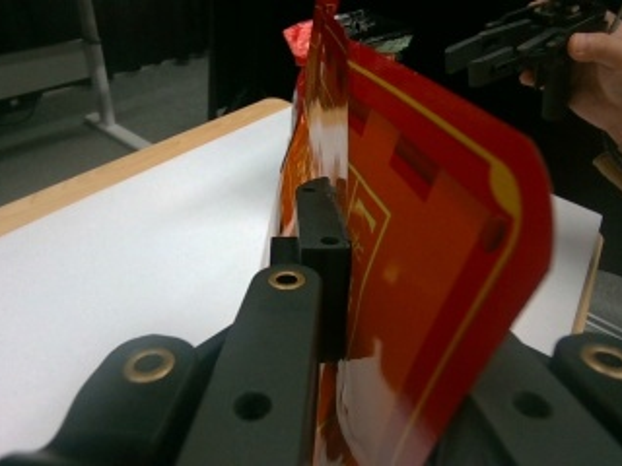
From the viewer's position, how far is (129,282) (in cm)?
39.7

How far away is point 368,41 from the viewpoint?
0.42 m

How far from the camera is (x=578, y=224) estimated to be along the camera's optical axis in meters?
0.56

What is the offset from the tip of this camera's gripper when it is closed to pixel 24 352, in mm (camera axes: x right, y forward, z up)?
(-230, 220, -99)

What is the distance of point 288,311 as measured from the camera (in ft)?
0.23

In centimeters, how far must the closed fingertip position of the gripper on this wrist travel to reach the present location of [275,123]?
61.9

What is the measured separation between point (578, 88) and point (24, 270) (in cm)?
56.6

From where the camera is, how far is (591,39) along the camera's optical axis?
35.7 centimetres

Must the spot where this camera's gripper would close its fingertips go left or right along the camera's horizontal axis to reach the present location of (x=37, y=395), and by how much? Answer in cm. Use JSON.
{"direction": "left", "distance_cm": 20.3}

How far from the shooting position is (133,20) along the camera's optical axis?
230.1cm

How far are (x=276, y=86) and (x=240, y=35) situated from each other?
21.9cm

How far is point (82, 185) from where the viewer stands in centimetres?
53.0

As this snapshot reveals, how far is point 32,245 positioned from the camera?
1.375 feet

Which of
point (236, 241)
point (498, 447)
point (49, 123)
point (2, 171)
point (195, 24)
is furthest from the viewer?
point (195, 24)

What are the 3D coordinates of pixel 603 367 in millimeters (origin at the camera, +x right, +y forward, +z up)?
(41, 59, -19)

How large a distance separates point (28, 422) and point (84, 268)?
0.15m

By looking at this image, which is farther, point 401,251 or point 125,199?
point 125,199

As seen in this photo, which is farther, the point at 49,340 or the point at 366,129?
the point at 49,340

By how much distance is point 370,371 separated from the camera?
7.7 centimetres

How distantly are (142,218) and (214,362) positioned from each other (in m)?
0.45

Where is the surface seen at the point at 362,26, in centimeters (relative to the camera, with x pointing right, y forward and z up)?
(5.0, 41.5, 20.4)

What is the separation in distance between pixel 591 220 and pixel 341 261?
2.024 ft

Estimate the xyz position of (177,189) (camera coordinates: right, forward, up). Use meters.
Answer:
(-0.166, 0.525, 0.055)

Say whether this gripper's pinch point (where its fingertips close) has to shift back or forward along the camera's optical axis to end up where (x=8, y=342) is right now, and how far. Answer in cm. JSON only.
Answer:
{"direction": "forward", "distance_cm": 22.5}

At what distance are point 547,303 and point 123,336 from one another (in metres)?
0.41

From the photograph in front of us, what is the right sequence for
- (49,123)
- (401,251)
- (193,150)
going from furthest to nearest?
(49,123) → (193,150) → (401,251)
